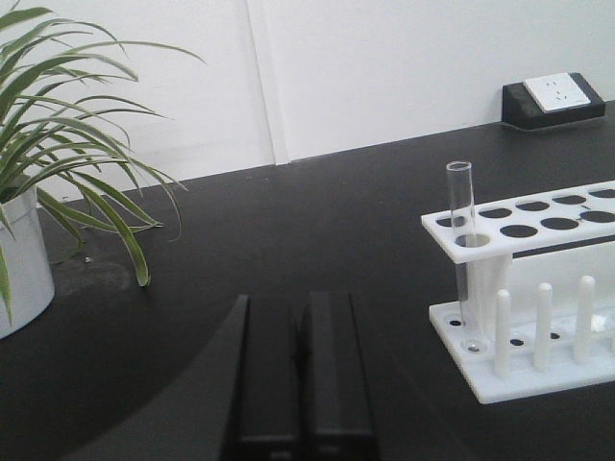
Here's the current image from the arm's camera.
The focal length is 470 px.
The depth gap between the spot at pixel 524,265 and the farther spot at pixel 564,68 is 557 millimeters.
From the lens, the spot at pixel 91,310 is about 500 millimeters away.
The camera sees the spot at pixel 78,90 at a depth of 804 millimeters.
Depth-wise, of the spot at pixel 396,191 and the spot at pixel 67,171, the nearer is the spot at pixel 67,171.
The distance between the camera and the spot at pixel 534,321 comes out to 367 millimeters.
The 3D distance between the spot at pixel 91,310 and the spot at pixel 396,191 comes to 418 millimeters.
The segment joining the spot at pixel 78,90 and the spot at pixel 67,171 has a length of 335 millimeters.
